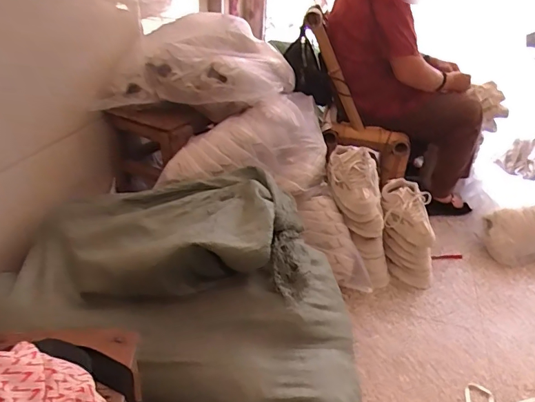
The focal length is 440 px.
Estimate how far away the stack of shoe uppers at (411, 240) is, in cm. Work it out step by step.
Edges: (406, 180), (412, 287)
Real size: about 34.0 cm
Apparent size = sqrt((412 - 406)^2 + (287 - 180)^2) = 107 px
Distance = focal length * real size / apparent size = 440 * 34.0 / 107 = 139.8 cm
